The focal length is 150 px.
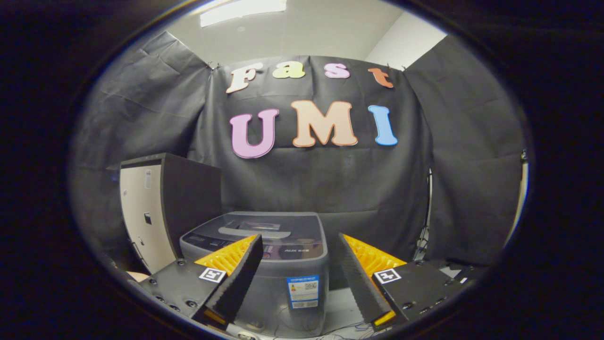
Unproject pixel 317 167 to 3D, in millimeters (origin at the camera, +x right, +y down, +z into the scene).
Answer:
(59, -47, 759)

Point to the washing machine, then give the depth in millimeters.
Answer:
(283, 264), 244 millimeters

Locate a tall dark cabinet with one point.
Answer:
[163,208]

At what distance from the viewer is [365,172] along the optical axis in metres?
0.762

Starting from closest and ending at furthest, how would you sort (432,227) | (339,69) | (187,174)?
(187,174) < (432,227) < (339,69)

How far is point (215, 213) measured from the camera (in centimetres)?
51.8

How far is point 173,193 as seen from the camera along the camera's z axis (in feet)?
0.978

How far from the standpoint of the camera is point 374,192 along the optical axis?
743 mm

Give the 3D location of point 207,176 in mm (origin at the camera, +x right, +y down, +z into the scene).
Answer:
(-354, 3, 478)

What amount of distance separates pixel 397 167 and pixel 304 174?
51.4cm

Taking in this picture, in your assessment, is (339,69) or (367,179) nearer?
(367,179)

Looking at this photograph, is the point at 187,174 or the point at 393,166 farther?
the point at 393,166

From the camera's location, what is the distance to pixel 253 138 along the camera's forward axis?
795 mm

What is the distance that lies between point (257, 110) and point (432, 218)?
4.471 feet

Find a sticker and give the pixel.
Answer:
(302, 291)

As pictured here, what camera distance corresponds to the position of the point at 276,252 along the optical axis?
0.921 ft

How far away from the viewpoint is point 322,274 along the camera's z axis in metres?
0.252

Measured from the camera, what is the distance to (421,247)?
79.0 cm

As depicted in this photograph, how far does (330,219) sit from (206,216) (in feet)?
1.818

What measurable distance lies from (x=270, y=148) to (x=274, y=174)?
15.7 cm
